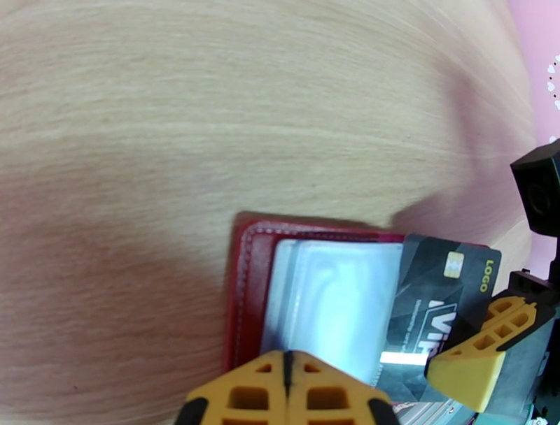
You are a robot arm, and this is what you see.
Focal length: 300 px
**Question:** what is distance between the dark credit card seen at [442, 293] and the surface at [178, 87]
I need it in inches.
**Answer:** 5.0 inches

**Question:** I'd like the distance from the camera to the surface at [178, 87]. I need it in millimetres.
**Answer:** 70 millimetres

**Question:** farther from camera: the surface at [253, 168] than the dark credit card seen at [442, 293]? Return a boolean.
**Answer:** False

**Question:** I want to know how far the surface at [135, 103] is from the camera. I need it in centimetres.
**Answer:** 6.5 centimetres

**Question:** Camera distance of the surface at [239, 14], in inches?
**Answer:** 2.9 inches

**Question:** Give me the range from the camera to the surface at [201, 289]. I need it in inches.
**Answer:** 3.2 inches

